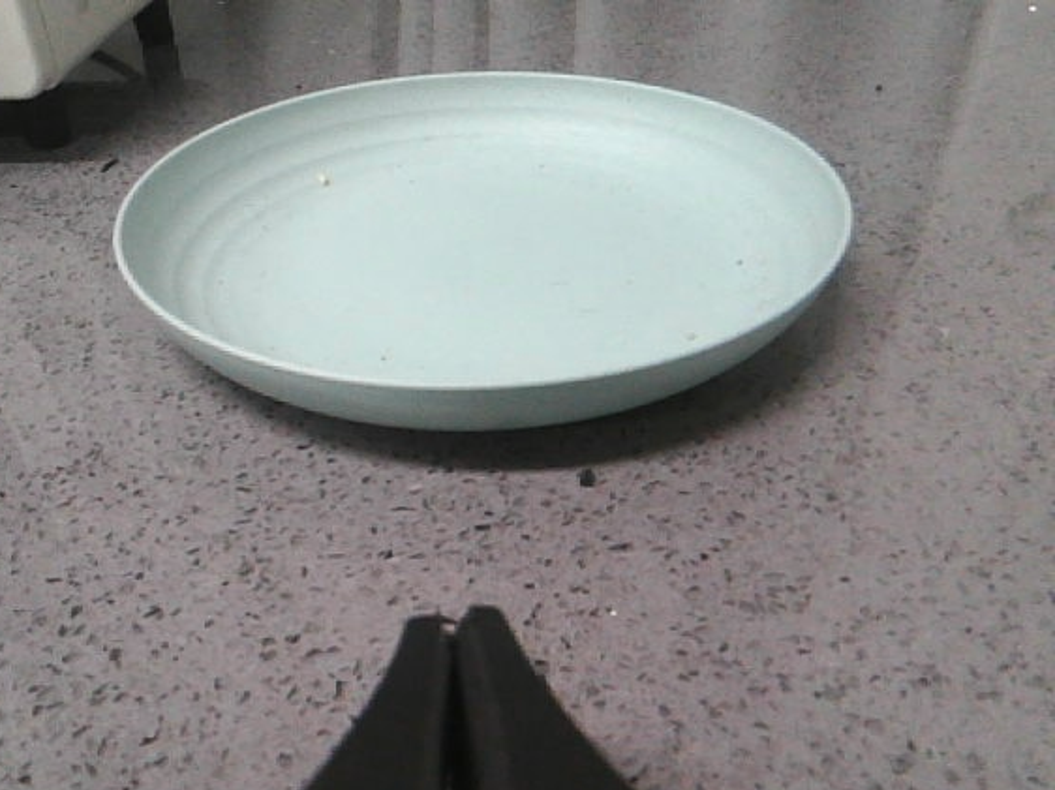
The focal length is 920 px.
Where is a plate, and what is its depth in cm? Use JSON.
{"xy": [483, 246], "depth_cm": 28.7}
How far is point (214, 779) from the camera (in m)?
0.150
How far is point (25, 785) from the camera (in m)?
0.150
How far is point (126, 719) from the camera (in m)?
0.159
